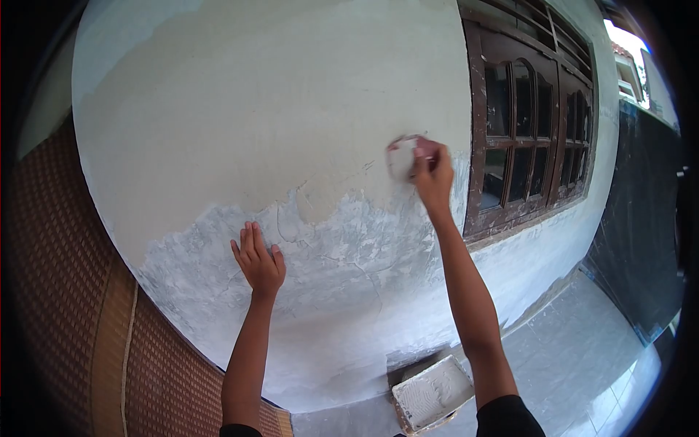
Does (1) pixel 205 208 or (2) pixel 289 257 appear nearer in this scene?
(1) pixel 205 208

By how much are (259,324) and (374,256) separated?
0.30 meters

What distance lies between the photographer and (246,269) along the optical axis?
0.43 meters

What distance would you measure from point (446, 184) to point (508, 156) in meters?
0.36

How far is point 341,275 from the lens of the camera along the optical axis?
0.52m

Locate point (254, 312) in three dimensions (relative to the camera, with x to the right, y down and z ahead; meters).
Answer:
(-0.197, 0.184, 0.408)

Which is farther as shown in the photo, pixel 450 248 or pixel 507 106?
pixel 507 106

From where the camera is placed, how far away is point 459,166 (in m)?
0.45

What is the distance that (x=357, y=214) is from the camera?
44.9cm

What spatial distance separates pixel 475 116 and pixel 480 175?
16.1cm

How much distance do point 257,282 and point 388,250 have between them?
11.94 inches

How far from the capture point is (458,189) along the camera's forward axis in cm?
47.9

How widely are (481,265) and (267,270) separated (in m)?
0.65

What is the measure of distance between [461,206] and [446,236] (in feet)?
0.69

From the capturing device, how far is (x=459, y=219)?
524mm

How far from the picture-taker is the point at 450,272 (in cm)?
34.9

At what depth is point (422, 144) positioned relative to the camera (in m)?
0.37

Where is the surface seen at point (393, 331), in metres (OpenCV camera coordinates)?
(0.157, 0.384, 0.720)

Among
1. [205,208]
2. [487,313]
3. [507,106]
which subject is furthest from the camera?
[507,106]

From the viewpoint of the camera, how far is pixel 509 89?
41.5 cm

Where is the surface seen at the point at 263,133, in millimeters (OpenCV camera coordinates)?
(-142, -150, 330)

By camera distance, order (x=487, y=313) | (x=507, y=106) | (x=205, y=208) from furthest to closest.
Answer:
1. (x=507, y=106)
2. (x=205, y=208)
3. (x=487, y=313)

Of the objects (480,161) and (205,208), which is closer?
(205,208)
